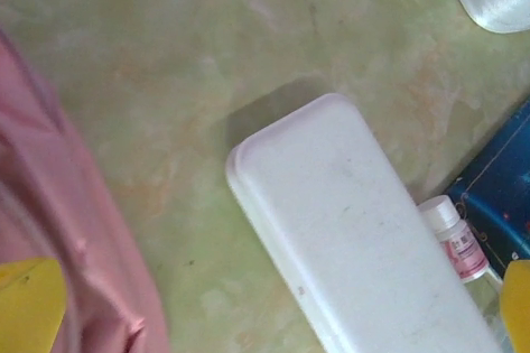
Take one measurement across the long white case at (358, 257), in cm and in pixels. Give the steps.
Actual size ≈ 8.9 cm
Edge pixels: (294, 295), (423, 220)
Size in pixels = sqrt((423 - 294)^2 + (295 - 220)^2) = 149 px
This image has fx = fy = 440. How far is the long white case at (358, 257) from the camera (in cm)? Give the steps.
Depth = focal length * actual size / size in pixels = 440 * 8.9 / 149 = 26.3 cm
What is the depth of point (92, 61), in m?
0.251
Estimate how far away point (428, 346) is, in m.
0.244
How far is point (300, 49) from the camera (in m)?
0.304
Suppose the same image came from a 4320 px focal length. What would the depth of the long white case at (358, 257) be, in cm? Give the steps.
Depth = focal length * actual size / size in pixels = 4320 * 8.9 / 149 = 258.0 cm
